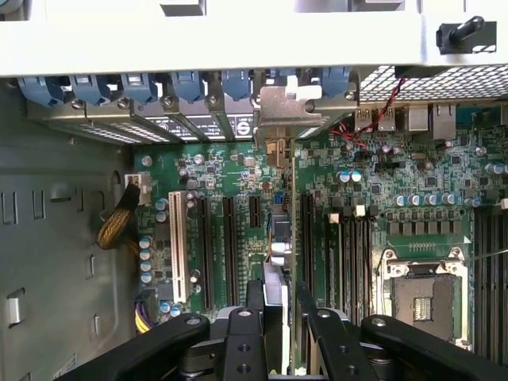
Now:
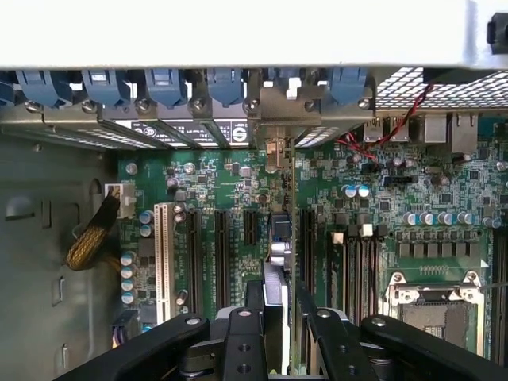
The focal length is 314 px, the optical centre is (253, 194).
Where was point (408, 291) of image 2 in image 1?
[399, 266]
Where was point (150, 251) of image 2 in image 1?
[165, 235]
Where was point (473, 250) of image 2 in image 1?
[456, 228]
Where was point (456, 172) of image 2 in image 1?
[440, 158]
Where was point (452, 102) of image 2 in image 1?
[431, 94]
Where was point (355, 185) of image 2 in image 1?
[348, 171]
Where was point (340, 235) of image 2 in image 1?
[336, 215]
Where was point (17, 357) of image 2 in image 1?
[62, 318]
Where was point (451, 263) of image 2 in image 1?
[437, 239]
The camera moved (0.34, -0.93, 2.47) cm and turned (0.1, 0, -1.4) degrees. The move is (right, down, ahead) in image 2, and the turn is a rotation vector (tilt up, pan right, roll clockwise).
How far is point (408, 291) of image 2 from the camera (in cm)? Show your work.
In image 1: (399, 266)
Lens distortion: small
Without the rotation = (399, 266) rotated by (-0.1, 0, 1.4) degrees = (397, 270)
Parallax in y = 270 - 291 = -21 px
Pixels from centre = 270 - 194 = 76 px
Depth = (focal length × move down - pixels from centre × move ahead) / parallax = (314 × (-0.93) - 76 × 2.47) / (-21) = (-292.02 - 187.72) / (-21) = -479.74 / (-21) = 22.8 cm
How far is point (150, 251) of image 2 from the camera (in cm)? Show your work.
In image 1: (165, 235)
Lens distortion: small
Without the rotation = (165, 235) rotated by (-0.1, 0, 1.4) degrees = (164, 233)
Parallax in y = 233 - 251 = -18 px
Pixels from centre = 233 - 194 = 39 px
Depth = (focal length × move down - pixels from centre × move ahead) / parallax = (314 × (-0.93) - 39 × 2.47) / (-18) = (-292.02 - 96.33) / (-18) = -388.35 / (-18) = 21.6 cm
